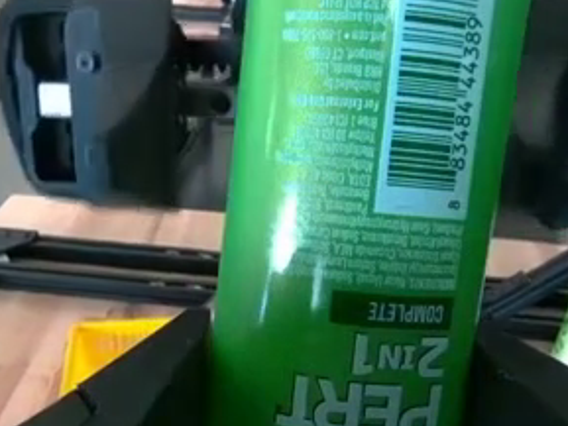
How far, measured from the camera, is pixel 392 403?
0.084 meters

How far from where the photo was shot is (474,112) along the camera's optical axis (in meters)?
0.082

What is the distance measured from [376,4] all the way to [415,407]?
52mm

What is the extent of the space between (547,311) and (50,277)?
0.488m

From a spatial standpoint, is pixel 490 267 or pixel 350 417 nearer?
pixel 350 417

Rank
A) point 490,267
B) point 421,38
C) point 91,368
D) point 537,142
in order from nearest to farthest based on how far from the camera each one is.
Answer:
point 421,38, point 537,142, point 91,368, point 490,267

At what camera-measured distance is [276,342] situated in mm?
85

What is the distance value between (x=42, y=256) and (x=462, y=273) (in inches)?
25.04

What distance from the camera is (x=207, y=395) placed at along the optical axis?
0.307ft

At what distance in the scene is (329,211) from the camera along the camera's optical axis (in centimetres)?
8.1

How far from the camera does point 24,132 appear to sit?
18.8 centimetres

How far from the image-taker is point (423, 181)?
0.264 ft

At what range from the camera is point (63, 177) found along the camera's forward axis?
193 millimetres

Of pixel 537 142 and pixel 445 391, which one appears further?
pixel 537 142

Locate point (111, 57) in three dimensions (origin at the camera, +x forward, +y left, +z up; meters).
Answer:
(0.165, 0.045, 0.040)

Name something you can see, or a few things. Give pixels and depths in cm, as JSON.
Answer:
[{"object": "green bottle", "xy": [364, 177], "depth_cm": 8.0}]

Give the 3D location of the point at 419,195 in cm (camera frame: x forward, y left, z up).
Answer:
(8.1, -1.7, 0.2)
